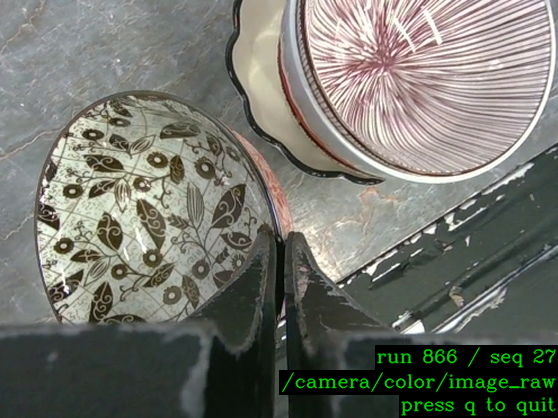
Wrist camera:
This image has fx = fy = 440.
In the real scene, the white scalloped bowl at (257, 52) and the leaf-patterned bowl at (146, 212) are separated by 4.1 inches, point to point.
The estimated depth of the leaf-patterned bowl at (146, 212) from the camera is 7.6 inches.
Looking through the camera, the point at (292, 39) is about 6.1 inches away.
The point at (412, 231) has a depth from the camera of 11.4 inches.
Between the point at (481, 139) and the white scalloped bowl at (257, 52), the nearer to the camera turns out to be the point at (481, 139).
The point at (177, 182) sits 7.4 inches from the camera.
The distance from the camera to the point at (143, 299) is 7.7 inches.
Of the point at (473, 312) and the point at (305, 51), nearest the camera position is the point at (305, 51).
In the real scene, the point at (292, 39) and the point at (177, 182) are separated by 3.0 inches, point to point.
